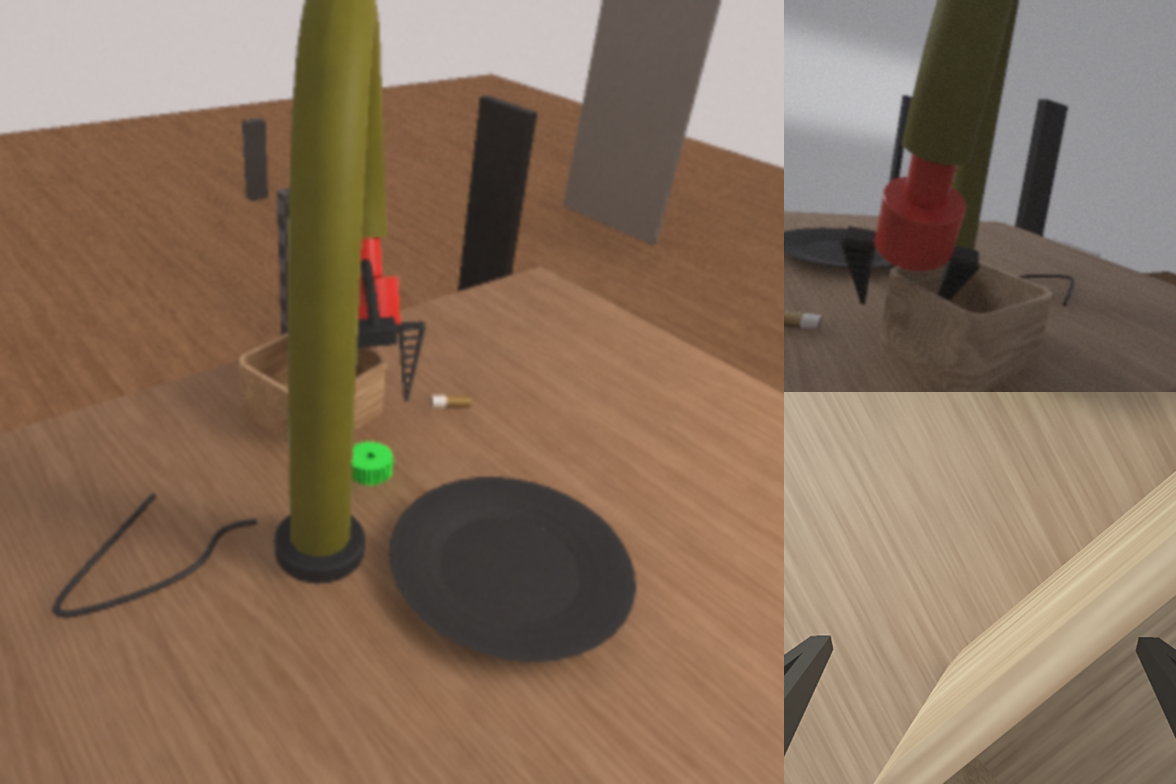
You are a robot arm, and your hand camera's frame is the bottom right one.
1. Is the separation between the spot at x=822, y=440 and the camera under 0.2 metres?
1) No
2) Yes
2
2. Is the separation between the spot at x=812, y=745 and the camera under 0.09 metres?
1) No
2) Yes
1
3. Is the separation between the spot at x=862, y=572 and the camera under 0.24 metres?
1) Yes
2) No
1
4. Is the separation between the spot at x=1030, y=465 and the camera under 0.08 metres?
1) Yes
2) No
2
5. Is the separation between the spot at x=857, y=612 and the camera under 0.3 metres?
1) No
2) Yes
2
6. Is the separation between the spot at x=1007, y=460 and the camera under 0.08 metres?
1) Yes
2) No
2
